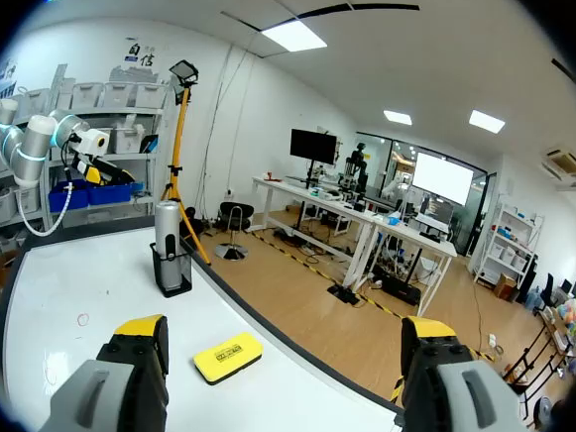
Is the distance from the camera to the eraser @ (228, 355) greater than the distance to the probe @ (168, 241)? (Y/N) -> N
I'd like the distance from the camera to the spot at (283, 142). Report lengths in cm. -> about 355.5 cm
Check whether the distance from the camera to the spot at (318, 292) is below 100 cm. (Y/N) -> N
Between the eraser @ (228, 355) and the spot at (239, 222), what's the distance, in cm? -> about 168.6 cm
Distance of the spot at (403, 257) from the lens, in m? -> about 2.603 m
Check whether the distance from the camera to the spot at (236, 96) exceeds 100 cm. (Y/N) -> Y
